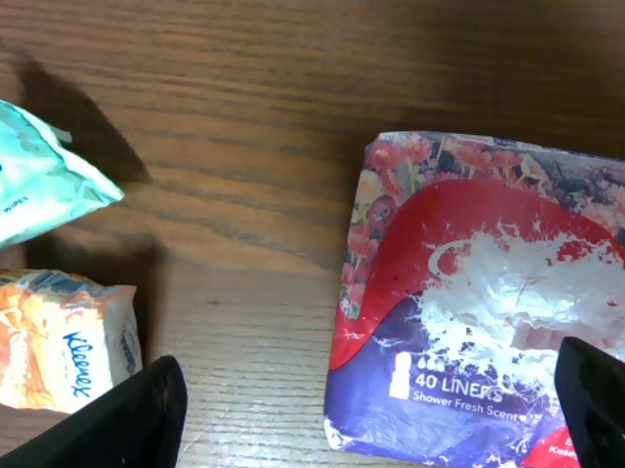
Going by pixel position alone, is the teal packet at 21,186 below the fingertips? no
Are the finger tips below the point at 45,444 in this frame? no
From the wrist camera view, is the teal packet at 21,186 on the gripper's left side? yes
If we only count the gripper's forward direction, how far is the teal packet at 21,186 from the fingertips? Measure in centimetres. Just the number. 8.9
